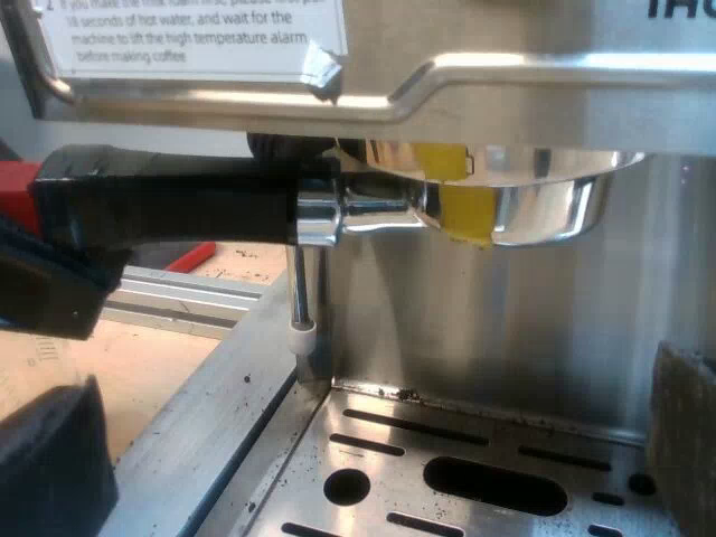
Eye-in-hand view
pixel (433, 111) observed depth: 131 millimeters
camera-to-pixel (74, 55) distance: 151 millimeters
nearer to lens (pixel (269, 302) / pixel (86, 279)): pixel (86, 279)
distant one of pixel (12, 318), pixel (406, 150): pixel (12, 318)
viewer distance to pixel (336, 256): 298 millimeters
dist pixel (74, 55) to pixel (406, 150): 76 millimeters
